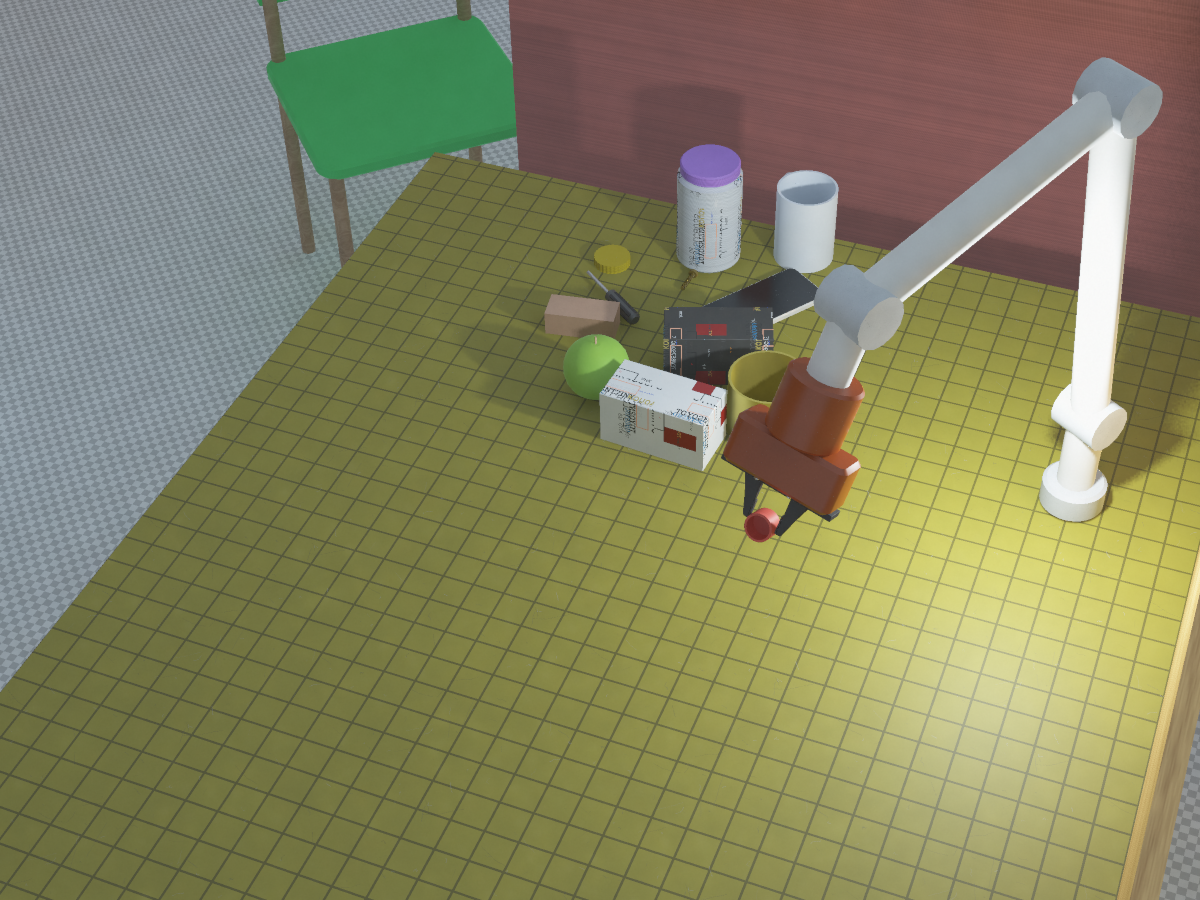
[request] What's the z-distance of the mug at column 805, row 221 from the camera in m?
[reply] 2.33 m.
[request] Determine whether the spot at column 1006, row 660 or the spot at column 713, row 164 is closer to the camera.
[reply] The spot at column 1006, row 660.
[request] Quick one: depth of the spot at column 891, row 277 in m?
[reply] 1.61 m.
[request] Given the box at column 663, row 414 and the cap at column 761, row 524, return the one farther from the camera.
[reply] The box.
